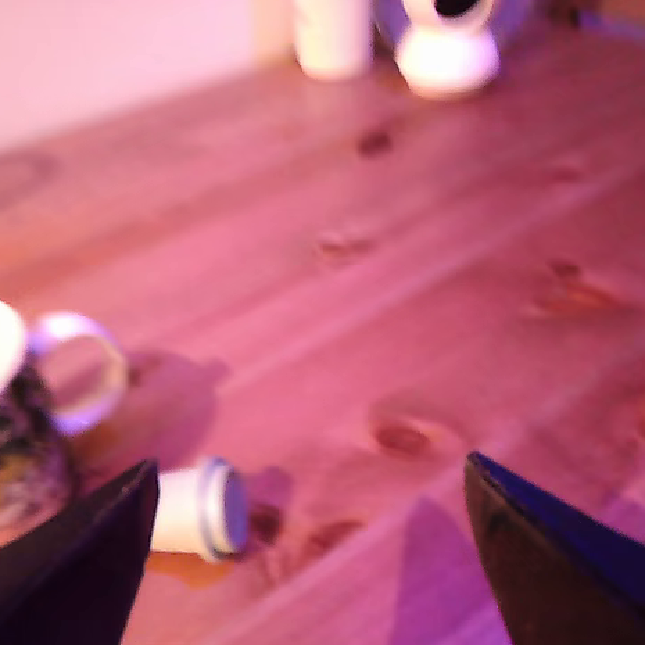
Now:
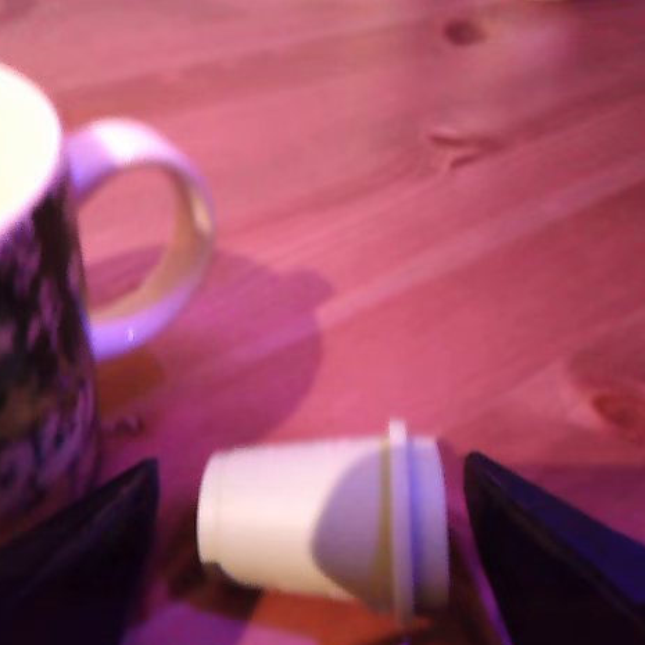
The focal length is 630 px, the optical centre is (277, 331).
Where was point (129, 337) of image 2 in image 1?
[87, 420]
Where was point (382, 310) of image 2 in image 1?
[259, 382]
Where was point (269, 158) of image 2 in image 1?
[207, 277]
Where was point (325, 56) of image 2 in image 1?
[262, 182]
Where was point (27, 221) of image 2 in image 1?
[6, 387]
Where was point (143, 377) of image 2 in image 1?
[107, 439]
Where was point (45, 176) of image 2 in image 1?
[13, 362]
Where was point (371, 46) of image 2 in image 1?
[298, 168]
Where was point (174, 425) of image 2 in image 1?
[121, 466]
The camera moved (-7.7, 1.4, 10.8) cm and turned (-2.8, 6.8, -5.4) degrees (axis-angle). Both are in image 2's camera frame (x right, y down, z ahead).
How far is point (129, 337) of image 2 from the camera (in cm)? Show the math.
Same point in image 1: (87, 420)
Lens distortion: small
Corrected for the turn = (87, 420) rotated by (2.8, -6.8, 5.4) degrees = (-3, 370)
Shift in x = -3 - 129 = -132 px
Pixels from centre = -3 - 277 = -280 px
Depth = (focal length * move right - pixels from centre * move ahead) / shift = (630 * (-7.7) - (-280) * 10.8) / (-132) = (-4851 - (-3024)) / (-132) = -1827 / (-132) = 13.8 cm
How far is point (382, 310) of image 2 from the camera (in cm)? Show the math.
Same point in image 1: (259, 382)
Lens distortion: small
Corrected for the turn = (259, 382) rotated by (2.8, -6.8, 5.4) degrees = (180, 346)
Shift in x = 180 - 382 = -202 px
Pixels from centre = 180 - 277 = -97 px
Depth = (focal length * move right - pixels from centre * move ahead) / shift = (630 * (-7.7) - (-97) * 10.8) / (-202) = (-4851 - (-1047.6)) / (-202) = -3803.4 / (-202) = 18.8 cm
